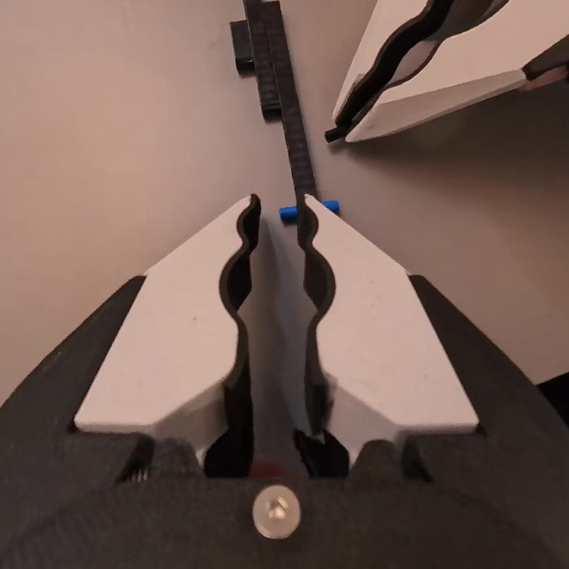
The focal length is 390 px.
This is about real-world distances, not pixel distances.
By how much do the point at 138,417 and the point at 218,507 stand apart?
0.02 metres

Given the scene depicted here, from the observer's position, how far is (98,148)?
161 mm

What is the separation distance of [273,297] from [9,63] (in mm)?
159

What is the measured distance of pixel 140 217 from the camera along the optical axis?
0.16 m

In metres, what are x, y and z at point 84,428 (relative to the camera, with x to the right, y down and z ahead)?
(-0.032, 0.022, 0.065)

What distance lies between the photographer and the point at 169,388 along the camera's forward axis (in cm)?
7.1

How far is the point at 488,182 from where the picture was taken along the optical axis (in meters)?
0.16

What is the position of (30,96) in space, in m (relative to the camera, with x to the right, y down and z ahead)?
(-0.113, -0.084, 0.163)

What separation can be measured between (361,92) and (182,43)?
0.09m

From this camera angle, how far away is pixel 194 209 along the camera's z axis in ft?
0.52

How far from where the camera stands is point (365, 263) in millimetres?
99

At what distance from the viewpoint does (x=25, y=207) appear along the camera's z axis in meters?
0.16

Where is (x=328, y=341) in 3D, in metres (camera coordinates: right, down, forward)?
(0.008, 0.011, 0.079)

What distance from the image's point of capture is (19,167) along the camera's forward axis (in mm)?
159

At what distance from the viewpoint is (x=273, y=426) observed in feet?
0.49
